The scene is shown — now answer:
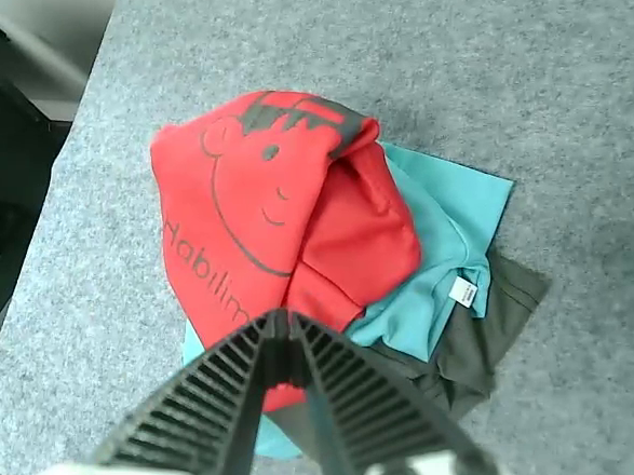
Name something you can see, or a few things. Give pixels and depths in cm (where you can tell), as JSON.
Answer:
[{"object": "teal shirt", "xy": [448, 240], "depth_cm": 27.3}, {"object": "dark floor", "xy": [16, 153]}, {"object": "dark olive shirt", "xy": [481, 337], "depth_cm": 28.1}, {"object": "red shirt", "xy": [277, 206], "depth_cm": 23.8}]

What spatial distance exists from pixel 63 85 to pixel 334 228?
119.5 centimetres

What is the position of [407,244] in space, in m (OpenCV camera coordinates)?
(0.047, 0.004, 0.255)

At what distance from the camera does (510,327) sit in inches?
10.97

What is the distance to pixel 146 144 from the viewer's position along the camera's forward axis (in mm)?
422

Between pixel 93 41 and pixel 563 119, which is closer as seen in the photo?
pixel 563 119

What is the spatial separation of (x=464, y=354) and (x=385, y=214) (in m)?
0.093

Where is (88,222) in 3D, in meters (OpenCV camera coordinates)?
(-0.199, -0.013, 0.426)

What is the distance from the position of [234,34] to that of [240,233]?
0.239 m

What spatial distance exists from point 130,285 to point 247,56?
210 mm

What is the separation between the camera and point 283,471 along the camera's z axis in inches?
12.23

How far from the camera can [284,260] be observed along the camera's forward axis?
9.33 inches

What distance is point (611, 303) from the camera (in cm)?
26.8

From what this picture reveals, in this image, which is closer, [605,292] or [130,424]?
[130,424]

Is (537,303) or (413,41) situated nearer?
(537,303)

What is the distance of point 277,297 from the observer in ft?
0.788

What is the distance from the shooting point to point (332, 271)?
245 millimetres

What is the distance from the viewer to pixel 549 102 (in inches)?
12.06
